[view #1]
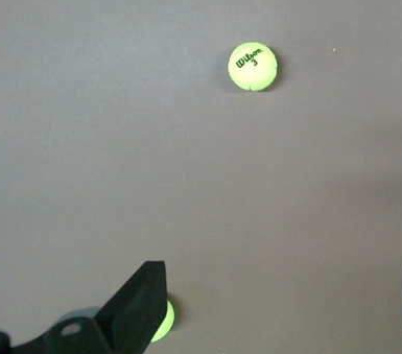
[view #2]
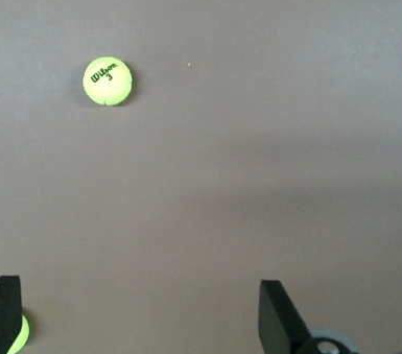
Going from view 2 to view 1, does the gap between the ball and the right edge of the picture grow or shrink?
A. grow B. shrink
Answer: B
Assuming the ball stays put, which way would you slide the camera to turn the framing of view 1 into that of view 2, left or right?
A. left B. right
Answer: B
